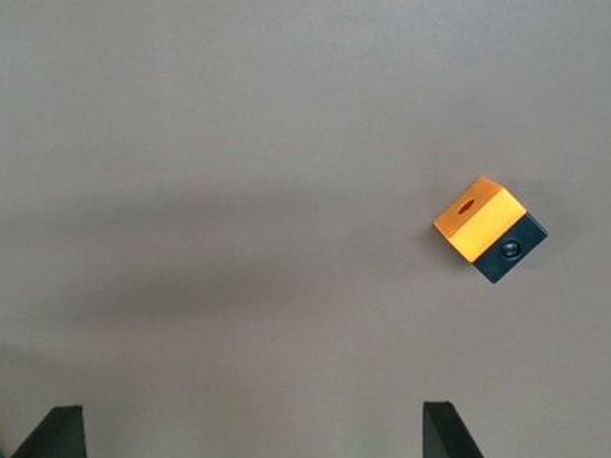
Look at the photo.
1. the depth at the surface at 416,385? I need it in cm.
67.2 cm.
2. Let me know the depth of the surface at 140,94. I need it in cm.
59.5 cm.
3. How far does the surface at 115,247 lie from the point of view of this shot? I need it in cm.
63.6 cm.
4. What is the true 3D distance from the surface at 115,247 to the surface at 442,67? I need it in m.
0.401 m.
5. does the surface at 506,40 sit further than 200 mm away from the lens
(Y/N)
Y.
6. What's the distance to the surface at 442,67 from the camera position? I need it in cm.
58.4 cm.
